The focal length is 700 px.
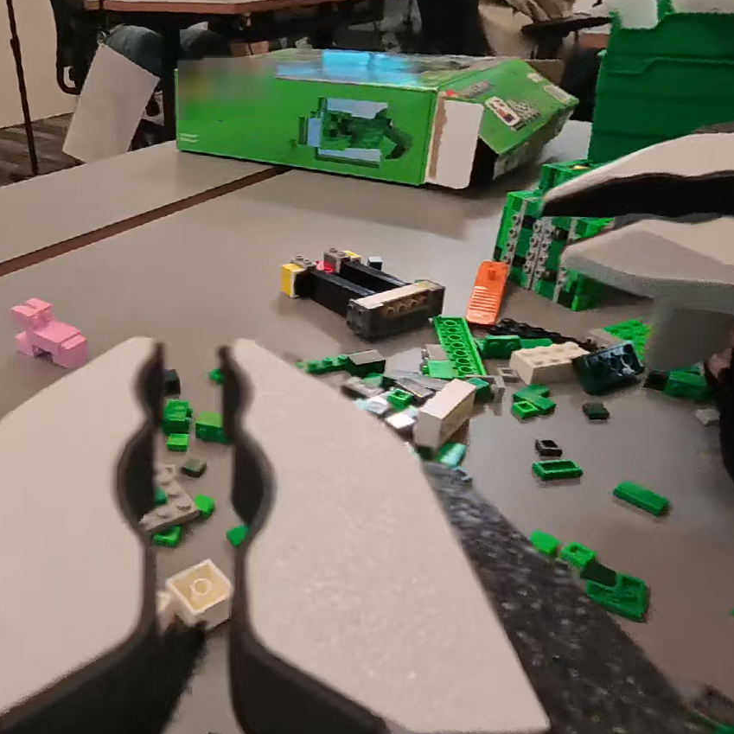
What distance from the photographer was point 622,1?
0.54 meters

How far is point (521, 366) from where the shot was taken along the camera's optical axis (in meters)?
0.35

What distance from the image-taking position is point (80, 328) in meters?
0.36

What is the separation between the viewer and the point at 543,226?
42.8 cm

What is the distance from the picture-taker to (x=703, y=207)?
0.891 feet

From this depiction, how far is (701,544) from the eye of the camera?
0.874 ft

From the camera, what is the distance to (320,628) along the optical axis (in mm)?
72

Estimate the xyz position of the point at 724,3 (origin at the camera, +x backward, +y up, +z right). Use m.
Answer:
(-0.519, 0.225, 0.208)

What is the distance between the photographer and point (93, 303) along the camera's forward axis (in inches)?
15.10

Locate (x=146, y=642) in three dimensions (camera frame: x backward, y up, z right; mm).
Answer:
(-68, -29, -23)

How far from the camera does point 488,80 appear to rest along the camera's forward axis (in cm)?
66.2
